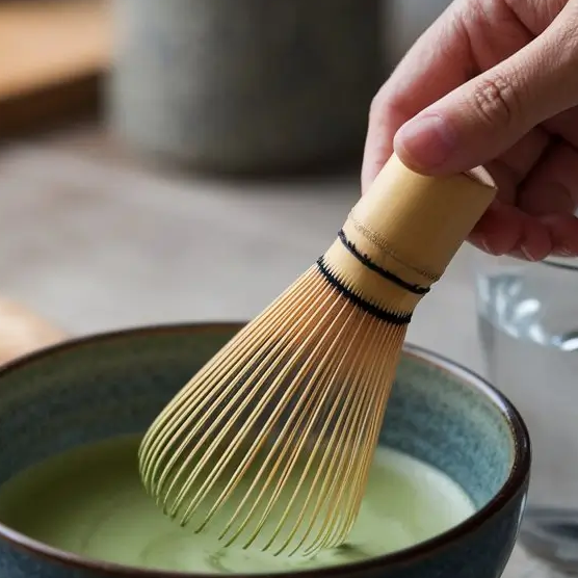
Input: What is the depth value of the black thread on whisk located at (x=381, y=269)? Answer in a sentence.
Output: The depth is 0.60 m.
